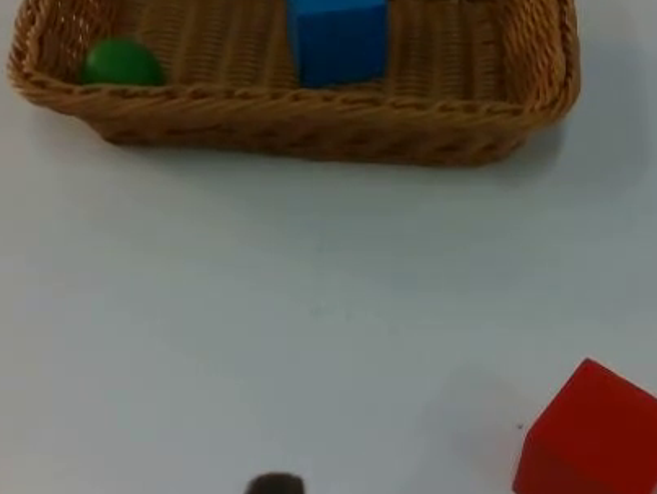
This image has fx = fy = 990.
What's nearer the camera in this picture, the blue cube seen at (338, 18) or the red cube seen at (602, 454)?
red cube
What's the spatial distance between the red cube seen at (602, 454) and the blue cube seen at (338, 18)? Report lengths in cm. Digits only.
27.4
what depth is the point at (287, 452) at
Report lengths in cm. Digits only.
43.2
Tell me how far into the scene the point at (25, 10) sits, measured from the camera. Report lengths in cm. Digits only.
54.8
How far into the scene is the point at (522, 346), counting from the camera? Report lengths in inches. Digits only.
18.4
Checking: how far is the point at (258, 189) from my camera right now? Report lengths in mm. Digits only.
538
